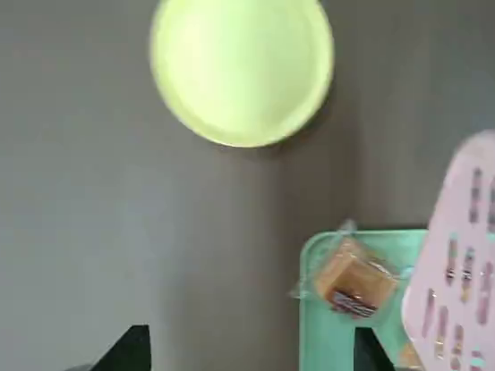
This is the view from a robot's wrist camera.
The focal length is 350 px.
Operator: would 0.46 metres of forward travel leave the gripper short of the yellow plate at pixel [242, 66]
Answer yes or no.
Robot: No
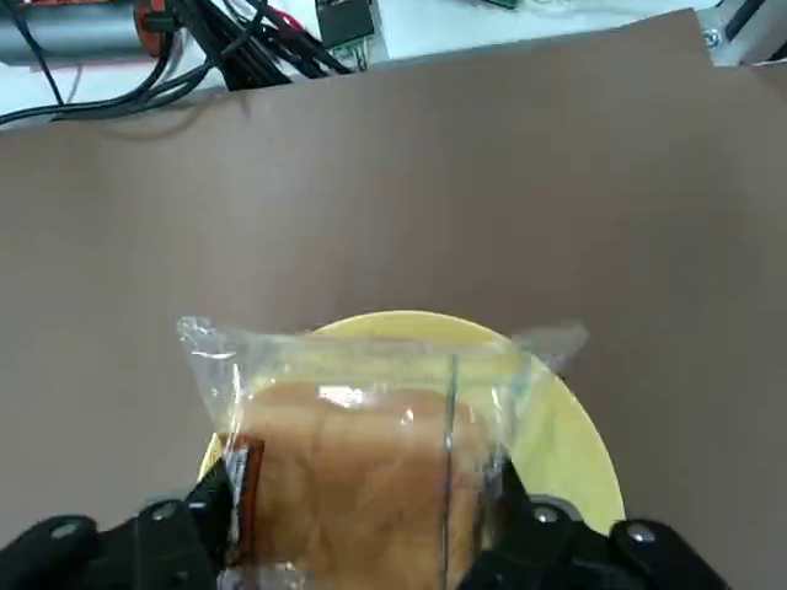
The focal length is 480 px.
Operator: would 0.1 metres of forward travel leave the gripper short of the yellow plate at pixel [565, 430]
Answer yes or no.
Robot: No
